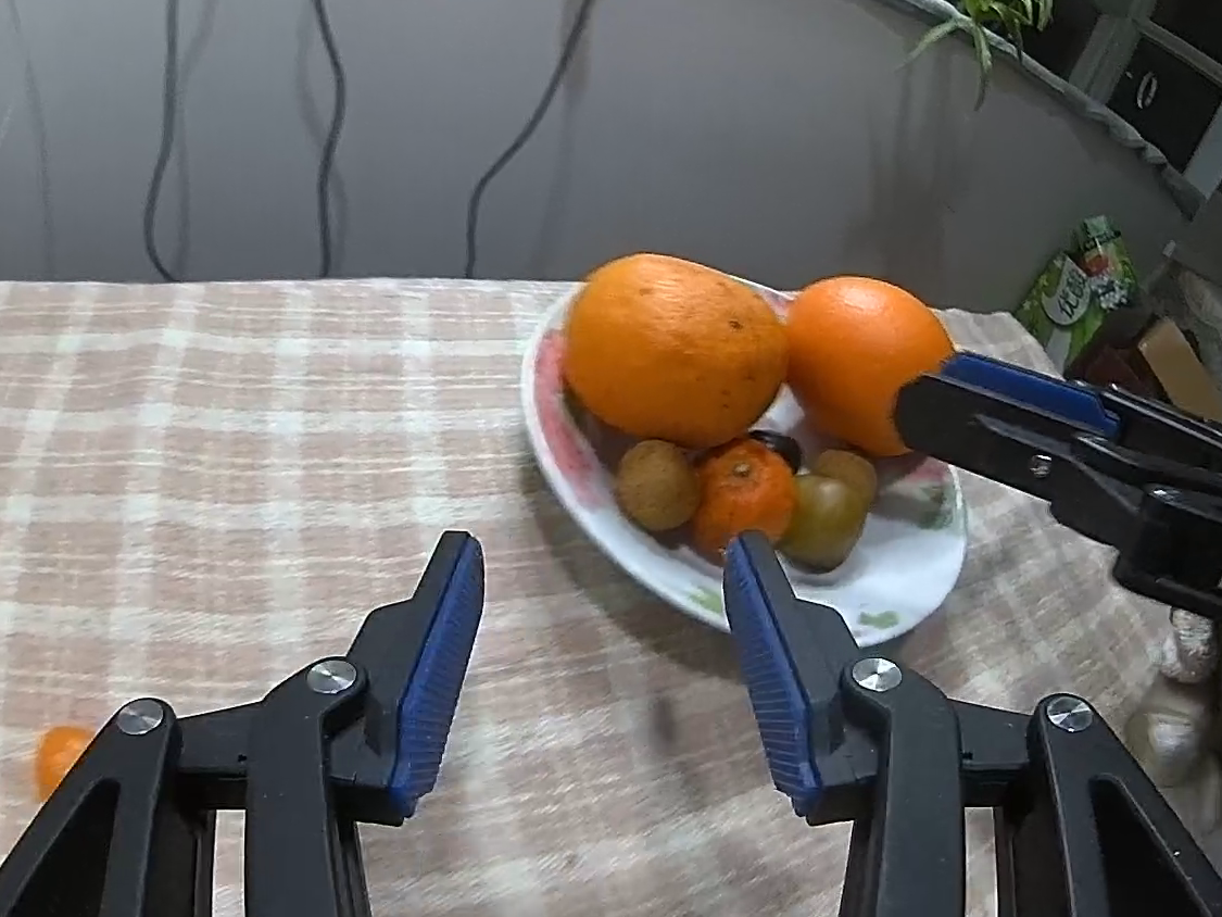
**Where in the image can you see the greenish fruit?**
[824, 519]

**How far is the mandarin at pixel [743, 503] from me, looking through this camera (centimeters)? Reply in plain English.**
It's 20.0 cm away.

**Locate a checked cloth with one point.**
[129, 470]

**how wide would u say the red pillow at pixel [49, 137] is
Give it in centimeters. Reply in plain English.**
I'd need a view that shows the red pillow, and this one doesn't.

